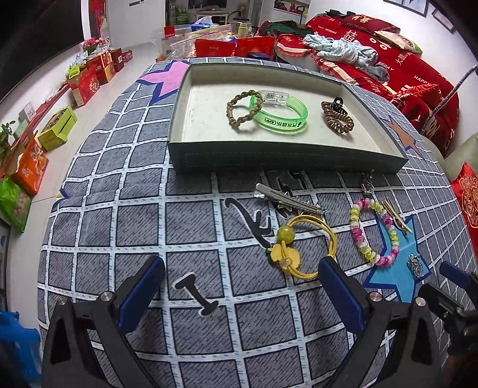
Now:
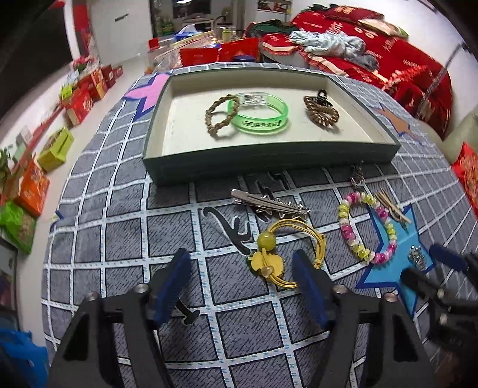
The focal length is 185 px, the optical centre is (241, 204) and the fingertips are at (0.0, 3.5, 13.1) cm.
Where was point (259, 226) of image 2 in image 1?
[279, 221]
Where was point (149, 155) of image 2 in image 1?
[173, 139]
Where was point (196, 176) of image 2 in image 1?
[219, 167]
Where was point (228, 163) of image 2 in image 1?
[254, 157]
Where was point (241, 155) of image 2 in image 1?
[264, 151]
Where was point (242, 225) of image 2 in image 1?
[263, 219]
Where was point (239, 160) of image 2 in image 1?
[261, 156]
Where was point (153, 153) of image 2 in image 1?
[176, 139]
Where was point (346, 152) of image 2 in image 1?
[358, 160]
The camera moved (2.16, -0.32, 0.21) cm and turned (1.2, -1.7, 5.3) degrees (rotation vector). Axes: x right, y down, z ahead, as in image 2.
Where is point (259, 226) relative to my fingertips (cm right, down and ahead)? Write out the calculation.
Same point in image 1: (279, 221)
Lens distortion: small
Corrected for the turn = (279, 221) rotated by (-1.2, 1.7, -5.3) degrees = (286, 221)
Shift in x = 286 − 259 = 27 px
Pixels from centre = 286 − 241 = 45 px
Depth = (focal length × move right − pixels from centre × move ahead) ÷ shift = (185 × 2.16 − 45 × 0.21) ÷ 27 = (399.6 − 9.45) ÷ 27 = 390.15 ÷ 27 = 14.4 cm
Right of the camera = (x − centre x) × depth ÷ focal length = (259 − 241) × 14.4 ÷ 185 = 1.4 cm
Down from the camera = (y − centre y) × depth ÷ focal length = (226 − 204) × 14.4 ÷ 185 = 1.7 cm
From the fingertips = (right, down, depth) − fingertips = (1.4, 1.7, 14.4) − (0.0, 3.5, 13.1) = (1.4, -1.8, 1.3) cm
Between the fingers? no
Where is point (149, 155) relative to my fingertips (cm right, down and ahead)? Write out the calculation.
Same point in image 1: (173, 139)
Lens distortion: too large to triangulate
Estimated depth ≈ 14.0 cm
Right of the camera ≈ -7.9 cm
Down from the camera ≈ -4.2 cm
From the fingertips = (right, down, depth) − fingertips = (-7.9, -4.2, 14.0) − (0.0, 3.5, 13.1) = (-7.9, -7.7, 0.9) cm
Between the fingers? no
